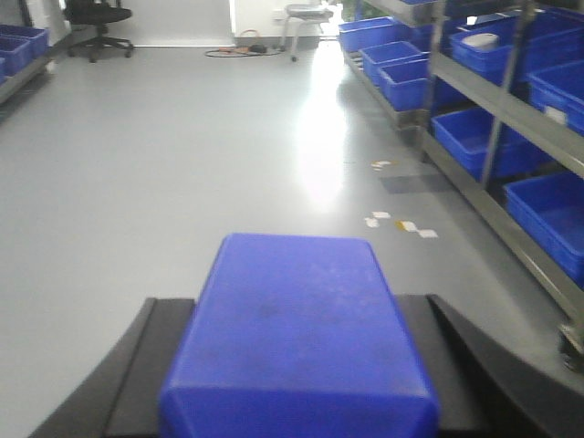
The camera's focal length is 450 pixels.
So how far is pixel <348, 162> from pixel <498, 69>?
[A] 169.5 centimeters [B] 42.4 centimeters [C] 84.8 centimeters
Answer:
C
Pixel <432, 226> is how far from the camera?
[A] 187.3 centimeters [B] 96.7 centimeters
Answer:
A
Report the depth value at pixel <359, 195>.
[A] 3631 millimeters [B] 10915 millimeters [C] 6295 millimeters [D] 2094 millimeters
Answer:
D
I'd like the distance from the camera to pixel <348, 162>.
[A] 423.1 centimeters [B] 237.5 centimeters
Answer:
B
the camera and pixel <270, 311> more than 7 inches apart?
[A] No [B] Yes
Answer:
A
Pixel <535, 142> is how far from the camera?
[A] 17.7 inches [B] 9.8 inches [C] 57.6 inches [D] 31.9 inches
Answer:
C
